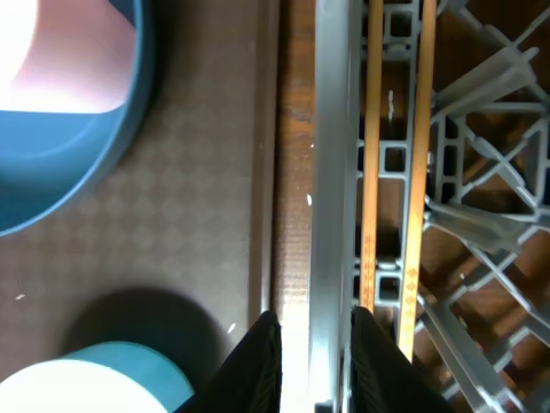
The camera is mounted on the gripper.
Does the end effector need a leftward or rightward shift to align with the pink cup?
left
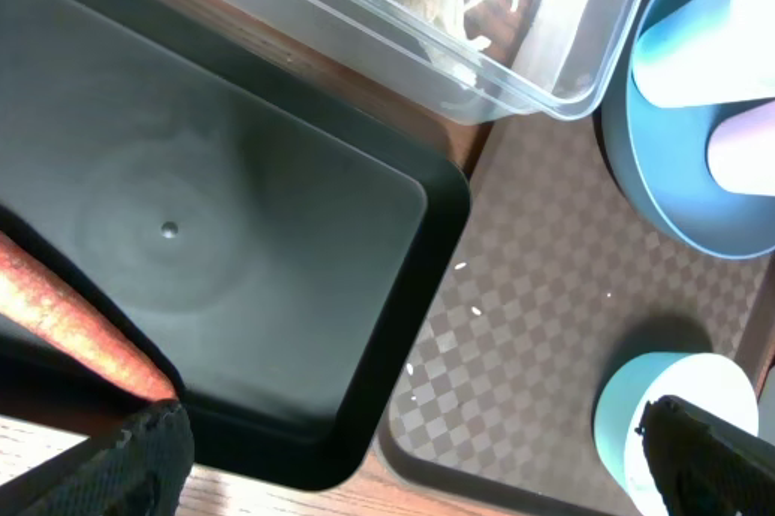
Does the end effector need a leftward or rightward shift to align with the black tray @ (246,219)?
left
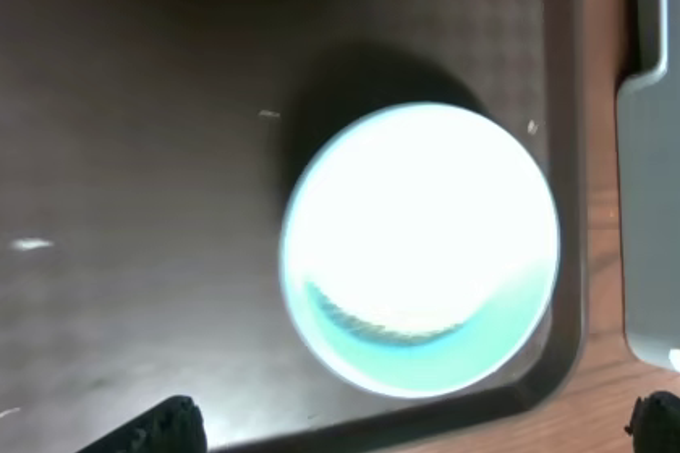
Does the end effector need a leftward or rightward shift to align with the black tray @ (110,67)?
left
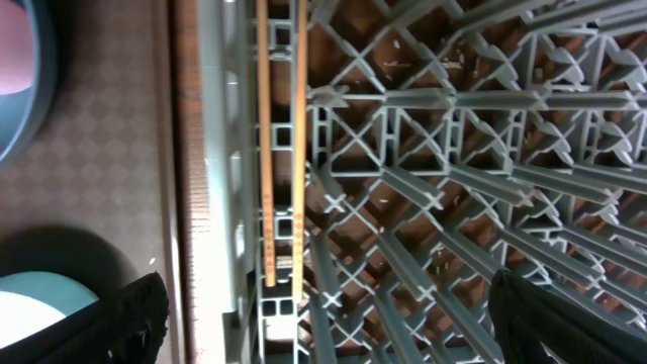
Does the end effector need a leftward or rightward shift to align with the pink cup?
left
